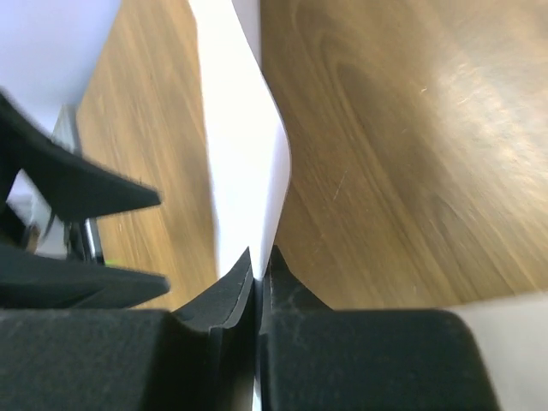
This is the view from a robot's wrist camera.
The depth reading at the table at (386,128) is 172 millimetres.
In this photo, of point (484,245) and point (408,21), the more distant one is point (408,21).
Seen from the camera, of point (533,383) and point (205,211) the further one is point (205,211).
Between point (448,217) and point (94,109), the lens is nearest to point (448,217).
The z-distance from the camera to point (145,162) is 358 millimetres.
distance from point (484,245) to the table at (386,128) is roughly 71 millimetres
